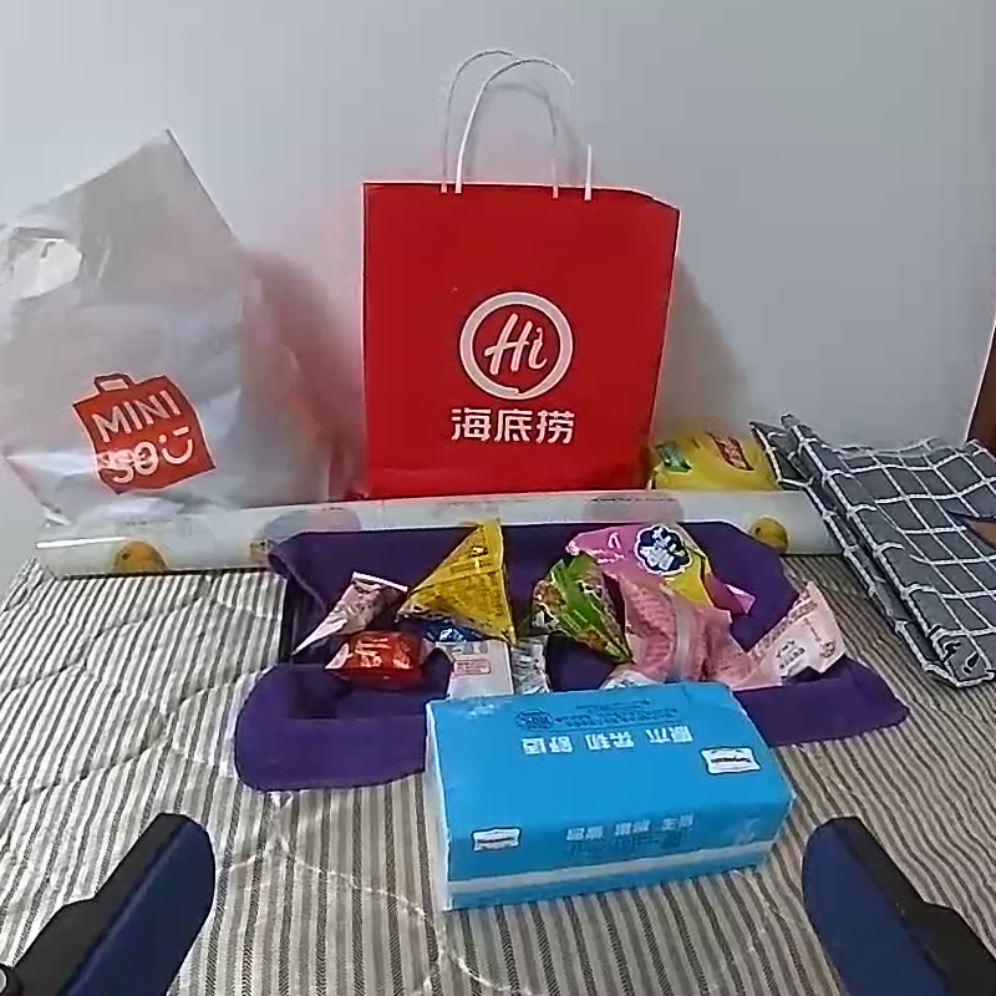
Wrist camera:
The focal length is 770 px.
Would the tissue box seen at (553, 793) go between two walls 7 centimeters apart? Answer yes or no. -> No.
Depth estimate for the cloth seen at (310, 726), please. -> I'd say 36.3 centimeters.
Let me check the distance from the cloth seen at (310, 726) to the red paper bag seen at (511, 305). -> It comes to 33.9 centimeters.
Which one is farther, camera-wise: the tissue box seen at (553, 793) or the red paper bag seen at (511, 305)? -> That would be the red paper bag.
